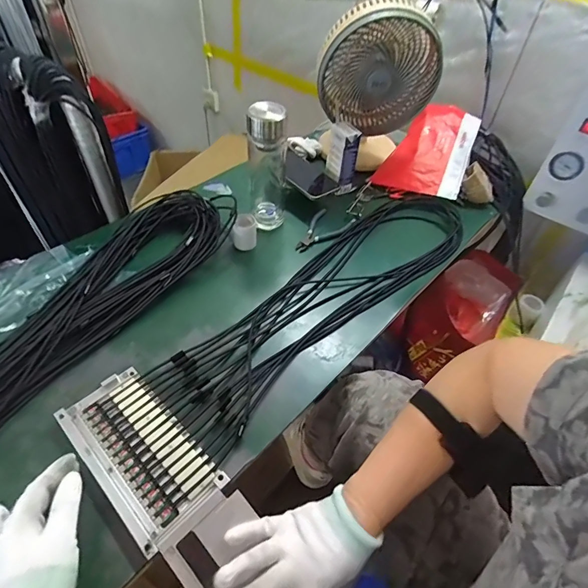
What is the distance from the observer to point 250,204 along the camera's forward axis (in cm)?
70.9

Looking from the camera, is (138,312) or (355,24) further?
(355,24)

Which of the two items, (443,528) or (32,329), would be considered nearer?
(443,528)

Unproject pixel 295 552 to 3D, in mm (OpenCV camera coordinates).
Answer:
(2, 249, 362)

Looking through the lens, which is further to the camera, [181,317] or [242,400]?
[181,317]

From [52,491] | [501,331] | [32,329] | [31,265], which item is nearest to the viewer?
[52,491]

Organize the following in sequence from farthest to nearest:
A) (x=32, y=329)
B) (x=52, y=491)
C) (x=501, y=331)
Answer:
(x=501, y=331), (x=32, y=329), (x=52, y=491)

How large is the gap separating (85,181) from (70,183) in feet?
0.072

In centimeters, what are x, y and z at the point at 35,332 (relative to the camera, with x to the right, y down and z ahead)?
(-34.9, 5.2, 50.7)

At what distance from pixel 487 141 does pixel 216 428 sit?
0.856m

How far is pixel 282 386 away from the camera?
0.497 metres

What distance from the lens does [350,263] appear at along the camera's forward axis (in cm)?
71.5

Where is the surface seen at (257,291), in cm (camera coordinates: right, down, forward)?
(-5.9, -0.4, 61.2)

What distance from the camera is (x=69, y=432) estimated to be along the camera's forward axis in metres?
0.426

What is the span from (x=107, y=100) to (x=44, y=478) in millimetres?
2180

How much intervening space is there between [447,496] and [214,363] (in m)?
0.319

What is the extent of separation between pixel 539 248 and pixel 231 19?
132.9 centimetres

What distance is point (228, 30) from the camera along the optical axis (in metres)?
1.434

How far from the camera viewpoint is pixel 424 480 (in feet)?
1.262

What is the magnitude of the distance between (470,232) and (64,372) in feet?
2.336

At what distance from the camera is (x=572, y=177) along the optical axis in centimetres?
74.0

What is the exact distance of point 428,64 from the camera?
69.2cm

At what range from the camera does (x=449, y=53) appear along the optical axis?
107.4cm
